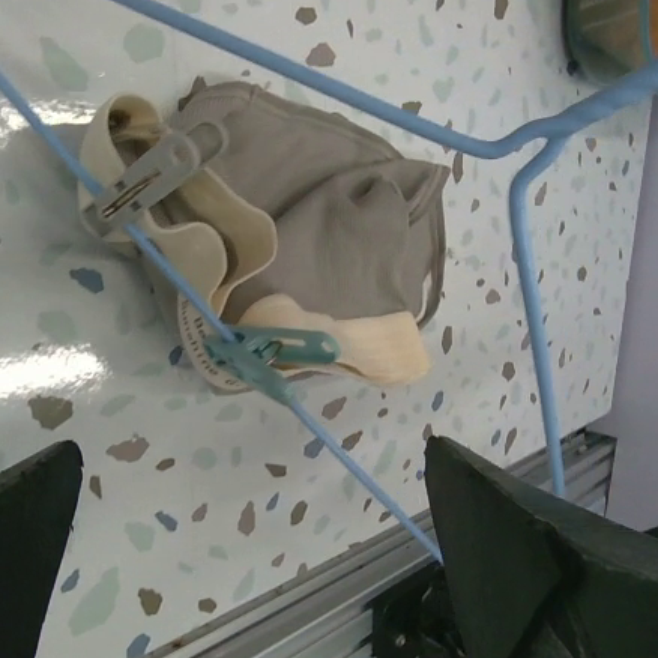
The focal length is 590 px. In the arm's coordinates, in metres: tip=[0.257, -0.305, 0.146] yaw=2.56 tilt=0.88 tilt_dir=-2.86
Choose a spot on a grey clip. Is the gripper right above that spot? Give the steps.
Grey clip: at (181, 153)
Going straight down, the gripper lands at: (68, 359)
Gap right in the picture: about 0.004 m
Gap up in the picture: about 0.076 m
Picture right, in the arm's axes = (cos(yaw), sin(yaw)) = (cos(2.56), sin(2.56)) = (-0.836, 0.549)
Picture up, in the arm's axes = (-sin(yaw), cos(yaw)) = (-0.549, -0.836)
Move = gap right * picture right + gap up * picture up = 0.004 * (-0.836, 0.549) + 0.076 * (-0.549, -0.836) = (-0.045, -0.061) m
Goal = tip + move = (0.257, -0.305) + (-0.045, -0.061) = (0.212, -0.366) m
Distance to move = sqrt((-0.045)^2 + (-0.061)^2) = 0.076 m
Lined up (within 0.02 m)? 0.076 >= 0.02, so no
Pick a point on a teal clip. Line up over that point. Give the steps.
Teal clip: at (248, 358)
Going straight down, the gripper lands at: (68, 359)
Gap right in the picture: about 0.038 m
Gap up in the picture: about 0.010 m
Picture right, in the arm's axes = (cos(yaw), sin(yaw)) = (cos(2.56), sin(2.56)) = (-0.836, 0.549)
Picture up, in the arm's axes = (-sin(yaw), cos(yaw)) = (-0.549, -0.836)
Move = gap right * picture right + gap up * picture up = 0.038 * (-0.836, 0.549) + 0.010 * (-0.549, -0.836) = (-0.037, 0.013) m
Goal = tip + move = (0.257, -0.305) + (-0.037, 0.013) = (0.220, -0.292) m
Distance to move = sqrt((-0.037)^2 + 0.013^2) = 0.039 m
Lined up before moving (within 0.02 m)? 0.039 >= 0.02, so no
